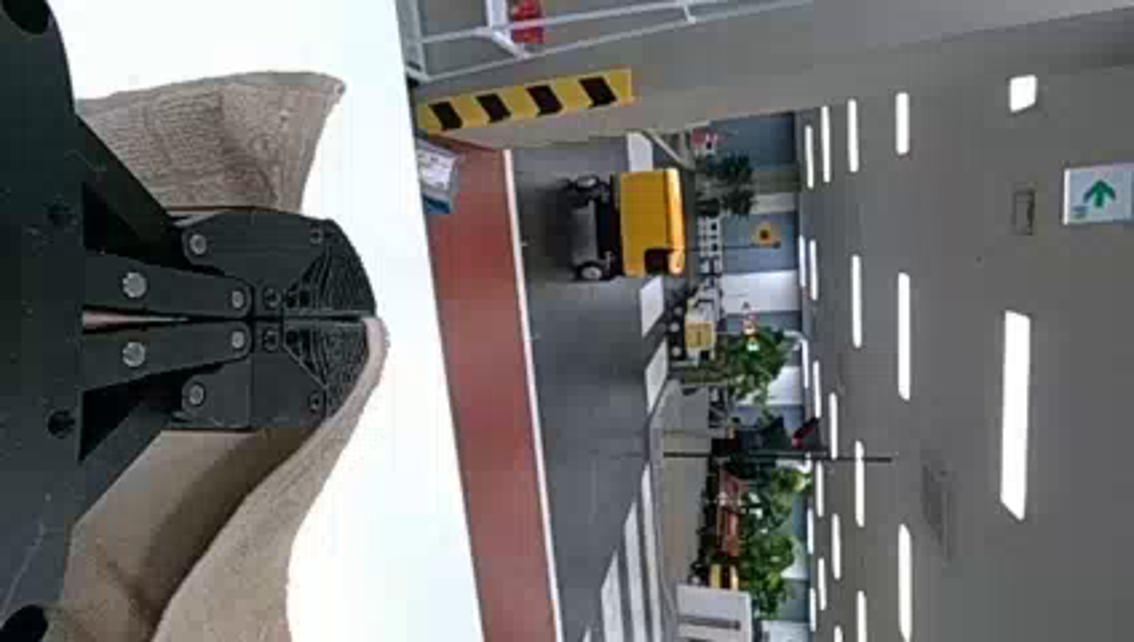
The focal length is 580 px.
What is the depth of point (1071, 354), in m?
2.874
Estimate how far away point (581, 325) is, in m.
4.319
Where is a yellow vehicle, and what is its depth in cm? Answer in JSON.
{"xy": [653, 226], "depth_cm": 392.8}
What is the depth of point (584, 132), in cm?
251.5
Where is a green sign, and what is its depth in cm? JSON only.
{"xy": [1100, 196], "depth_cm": 232.5}
